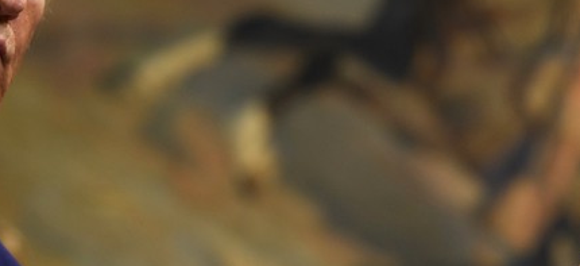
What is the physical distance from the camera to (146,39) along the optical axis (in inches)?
281

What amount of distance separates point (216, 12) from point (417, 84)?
1112mm

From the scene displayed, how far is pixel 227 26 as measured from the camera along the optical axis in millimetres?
7060

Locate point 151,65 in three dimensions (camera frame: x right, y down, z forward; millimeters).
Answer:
(-696, -340, 7129)

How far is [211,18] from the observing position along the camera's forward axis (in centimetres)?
708

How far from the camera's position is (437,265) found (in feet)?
21.5

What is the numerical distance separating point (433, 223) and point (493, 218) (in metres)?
0.28

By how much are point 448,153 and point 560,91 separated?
0.60 m

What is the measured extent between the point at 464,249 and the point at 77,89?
214 centimetres

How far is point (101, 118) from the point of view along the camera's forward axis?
7.13 meters

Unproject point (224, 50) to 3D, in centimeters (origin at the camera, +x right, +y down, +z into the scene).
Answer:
(-33, -41, 706)

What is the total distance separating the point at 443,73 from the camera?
6.70m

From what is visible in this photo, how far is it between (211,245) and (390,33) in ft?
4.45

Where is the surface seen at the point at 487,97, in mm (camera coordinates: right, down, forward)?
(938, -167, 6628)

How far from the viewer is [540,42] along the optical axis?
6576 millimetres

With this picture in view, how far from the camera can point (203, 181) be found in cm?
697

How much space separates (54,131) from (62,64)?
345 millimetres

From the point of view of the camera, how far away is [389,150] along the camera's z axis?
669 centimetres
